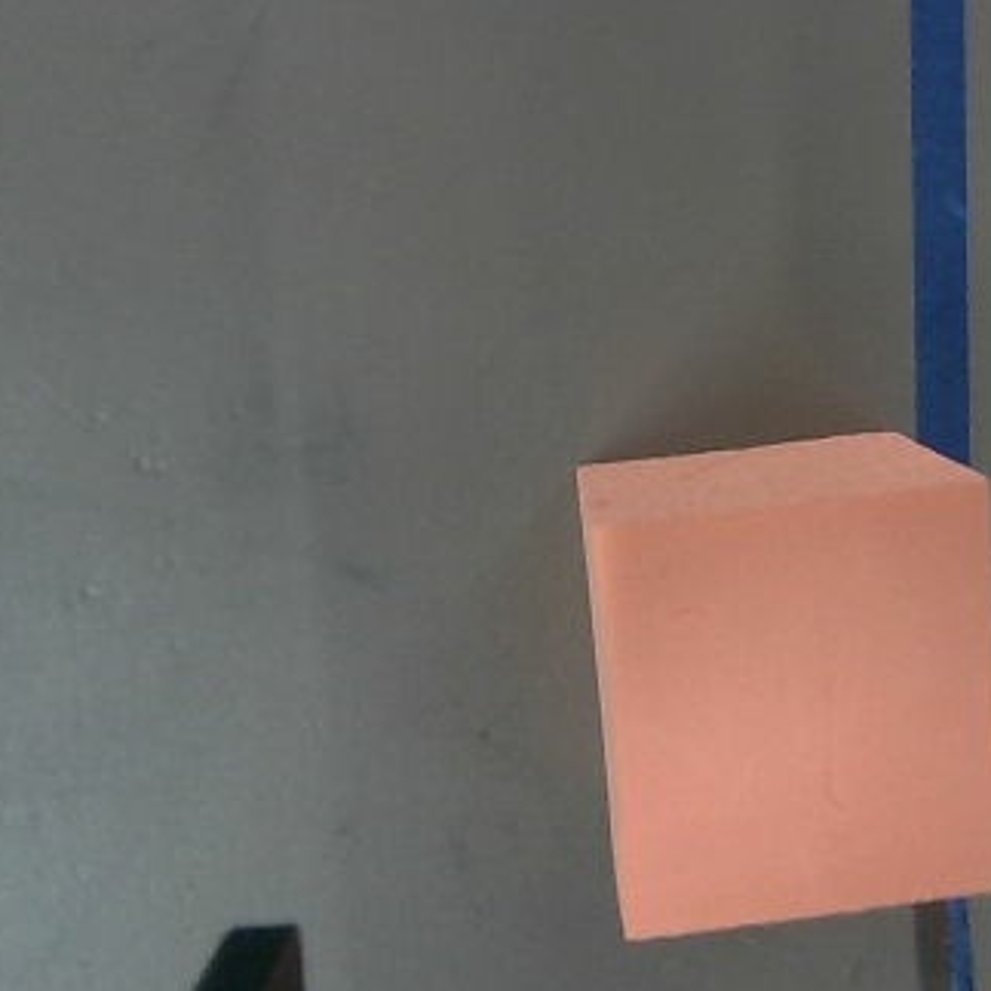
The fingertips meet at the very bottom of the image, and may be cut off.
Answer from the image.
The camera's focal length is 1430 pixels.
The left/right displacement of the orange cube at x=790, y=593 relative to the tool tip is 1.1 cm to the right.
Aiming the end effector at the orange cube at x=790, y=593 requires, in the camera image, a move up.
